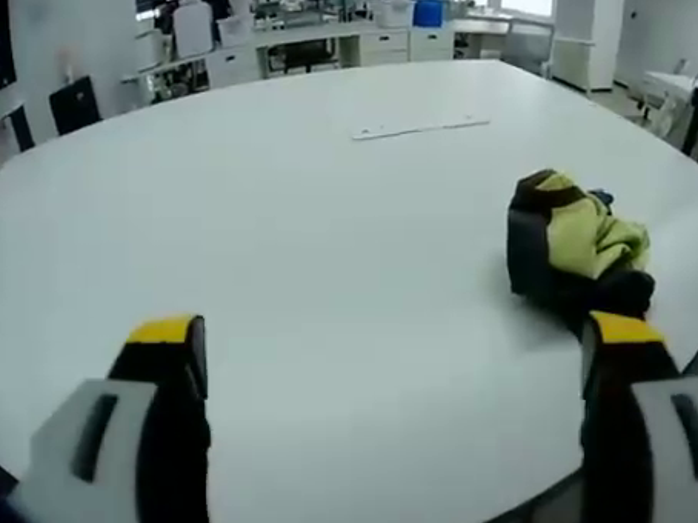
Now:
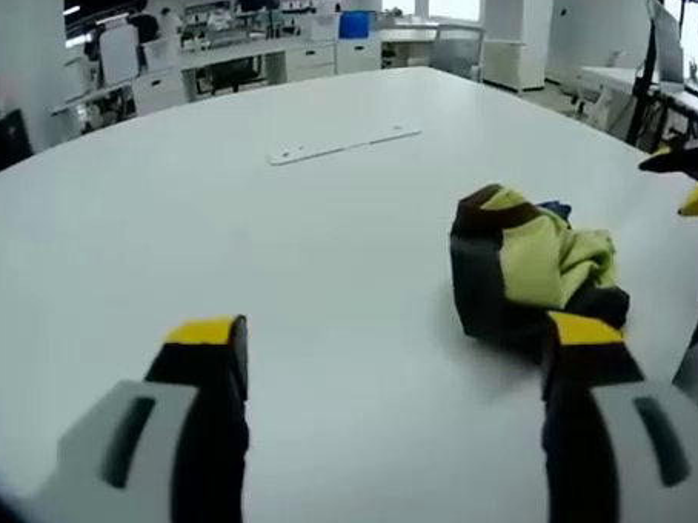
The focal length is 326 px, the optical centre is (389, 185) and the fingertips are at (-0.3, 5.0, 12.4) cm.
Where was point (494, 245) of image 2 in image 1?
[544, 219]
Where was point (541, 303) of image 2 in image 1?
[577, 273]
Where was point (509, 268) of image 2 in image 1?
[554, 240]
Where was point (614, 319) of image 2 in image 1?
[641, 303]
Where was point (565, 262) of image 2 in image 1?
[602, 241]
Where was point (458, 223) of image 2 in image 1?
[517, 199]
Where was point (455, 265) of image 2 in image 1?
[511, 233]
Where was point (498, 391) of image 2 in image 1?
[537, 343]
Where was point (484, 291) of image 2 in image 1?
[532, 257]
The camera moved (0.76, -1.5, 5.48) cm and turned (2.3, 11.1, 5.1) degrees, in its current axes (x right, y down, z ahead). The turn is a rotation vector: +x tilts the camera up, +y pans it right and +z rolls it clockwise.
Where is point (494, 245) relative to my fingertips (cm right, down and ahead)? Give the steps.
Match in image 1: (544, 219)
Lens distortion: small
Corrected for the turn = (544, 219) rotated by (-2.3, -11.1, -5.1) degrees = (476, 219)
Shift in y = 219 - 245 = -26 px
Pixels from centre = 219 - 185 = 34 px
Depth = (focal length * move down - pixels from centre * move ahead) / shift = (326 * (-1.5) - 34 * 5.48) / (-26) = (-489 - 186.32) / (-26) = -675.32 / (-26) = 26.0 cm
Right of the camera ~ 8.8 cm
Down from the camera ~ 5.1 cm
From the fingertips = (right, down, depth) - fingertips = (8.8, 5.1, 26.0) - (-0.3, 5.0, 12.4) = (9.1, 0.1, 13.6) cm
Between the fingers? no
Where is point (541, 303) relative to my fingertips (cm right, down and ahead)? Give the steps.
Match in image 1: (577, 273)
Lens distortion: too large to triangulate
Depth by eye ~ 21.6 cm
Right of the camera ~ 11.5 cm
Down from the camera ~ 9.0 cm
From the fingertips = (right, down, depth) - fingertips = (11.5, 9.0, 21.6) - (-0.3, 5.0, 12.4) = (11.8, 4.0, 9.2) cm
Between the fingers? no
